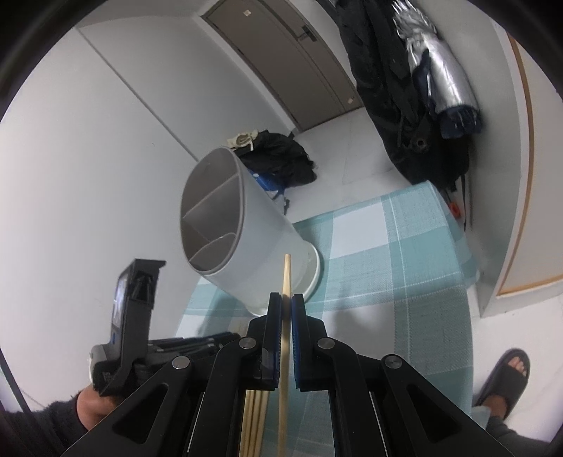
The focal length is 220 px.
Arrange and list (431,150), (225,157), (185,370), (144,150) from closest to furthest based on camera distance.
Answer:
(185,370) < (225,157) < (431,150) < (144,150)

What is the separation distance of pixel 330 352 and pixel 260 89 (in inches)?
104.45

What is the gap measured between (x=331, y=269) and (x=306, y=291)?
4.2 cm

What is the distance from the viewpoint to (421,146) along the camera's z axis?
0.914 ft

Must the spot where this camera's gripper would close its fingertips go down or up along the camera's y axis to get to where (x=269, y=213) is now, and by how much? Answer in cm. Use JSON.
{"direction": "up", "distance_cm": 6.5}

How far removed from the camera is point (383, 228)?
0.788 ft

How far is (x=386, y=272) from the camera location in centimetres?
20.1

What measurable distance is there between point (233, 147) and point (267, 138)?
249 millimetres

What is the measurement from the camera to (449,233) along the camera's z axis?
177 millimetres

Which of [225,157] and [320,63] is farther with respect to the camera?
[320,63]

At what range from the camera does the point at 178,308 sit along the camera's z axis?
1.045m

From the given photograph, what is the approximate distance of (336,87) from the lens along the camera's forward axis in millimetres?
1827

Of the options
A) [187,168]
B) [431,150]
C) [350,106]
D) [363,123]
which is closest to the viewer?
[431,150]

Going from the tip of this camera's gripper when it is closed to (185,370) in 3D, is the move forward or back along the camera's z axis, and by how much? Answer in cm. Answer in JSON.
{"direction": "back", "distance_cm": 6.9}

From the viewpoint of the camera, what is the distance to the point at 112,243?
80.5 cm

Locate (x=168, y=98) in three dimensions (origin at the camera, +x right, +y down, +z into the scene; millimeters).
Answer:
(-842, -1023, 1110)

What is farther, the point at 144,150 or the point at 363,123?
the point at 363,123

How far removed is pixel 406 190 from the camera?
25.2cm

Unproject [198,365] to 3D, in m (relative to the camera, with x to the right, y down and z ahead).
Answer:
(-0.033, 0.046, 0.067)

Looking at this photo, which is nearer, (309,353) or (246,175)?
(309,353)

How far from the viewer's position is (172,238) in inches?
42.68

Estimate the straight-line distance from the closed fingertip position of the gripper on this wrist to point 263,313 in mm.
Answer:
131

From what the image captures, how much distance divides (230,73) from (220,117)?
0.741m

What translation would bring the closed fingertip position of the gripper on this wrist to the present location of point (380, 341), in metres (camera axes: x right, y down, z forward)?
(0.079, 0.047, 0.030)

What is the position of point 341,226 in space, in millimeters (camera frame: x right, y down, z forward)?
(73, -24, 290)

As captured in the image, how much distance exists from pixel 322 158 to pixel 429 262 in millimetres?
1537

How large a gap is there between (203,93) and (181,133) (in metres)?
0.535
